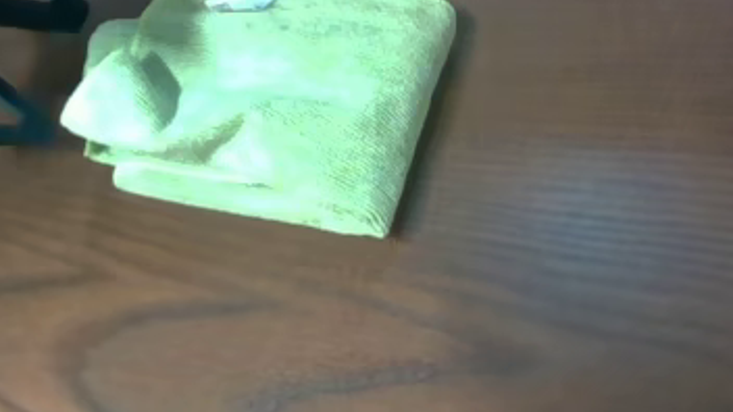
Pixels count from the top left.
(1) Give me the depth of the cloth at pixel column 282, row 65.
Solution: 28.8 centimeters from the camera.
(2) Who's closer to the camera, the point at column 230, row 65 or the point at column 661, row 402?
Solution: Going with the point at column 661, row 402.
(3) camera to the point at column 417, row 327 distance pls
Solution: 26.8 centimeters, roughly.
(4) Measure the cloth at pixel column 282, row 65 to the point at column 219, row 42, straight line.
Solution: That's roughly 3.5 centimeters.
(5) Report the depth value at the point at column 219, row 42.
Solution: Roughly 30.0 centimeters.
(6) How far is the point at column 315, row 134 from where the picture was taken?
Solution: 26.7 centimeters, roughly.
(7) what depth is the point at column 457, row 298 at
Solution: The depth is 27.1 centimeters.
